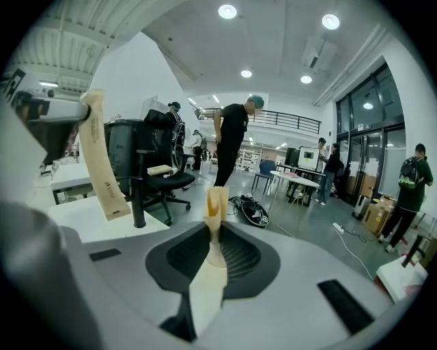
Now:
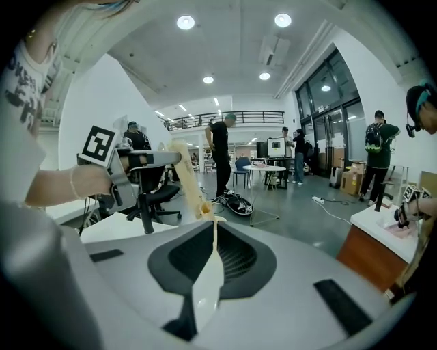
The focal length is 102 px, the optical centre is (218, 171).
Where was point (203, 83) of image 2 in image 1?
[240, 76]
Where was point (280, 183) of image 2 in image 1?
[303, 198]
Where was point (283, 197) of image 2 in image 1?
[303, 214]
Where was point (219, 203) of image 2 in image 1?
[233, 204]
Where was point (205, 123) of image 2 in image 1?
hidden
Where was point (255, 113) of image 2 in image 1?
[289, 117]
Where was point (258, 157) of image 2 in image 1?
[285, 164]
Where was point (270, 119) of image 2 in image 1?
[304, 127]
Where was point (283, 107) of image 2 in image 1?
[320, 117]
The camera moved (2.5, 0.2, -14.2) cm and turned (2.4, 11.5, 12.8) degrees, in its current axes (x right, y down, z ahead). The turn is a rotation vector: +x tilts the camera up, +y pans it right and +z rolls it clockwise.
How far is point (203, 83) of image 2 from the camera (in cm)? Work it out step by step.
In image 1: (240, 76)
Lens distortion: too large to triangulate
Depth ≈ 493.5 cm
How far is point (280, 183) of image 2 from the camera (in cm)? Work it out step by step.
In image 1: (303, 198)
Lens distortion: too large to triangulate
Depth ≈ 265.4 cm
